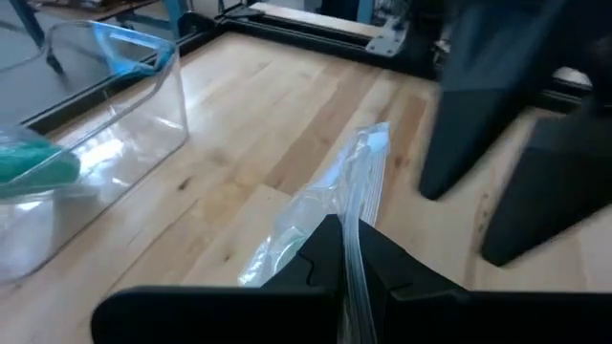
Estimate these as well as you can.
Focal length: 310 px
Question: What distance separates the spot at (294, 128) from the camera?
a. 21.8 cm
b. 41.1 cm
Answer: b.

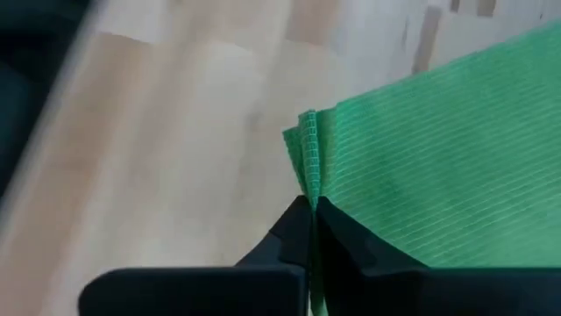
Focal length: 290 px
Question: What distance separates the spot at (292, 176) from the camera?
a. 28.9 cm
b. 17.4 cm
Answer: b.

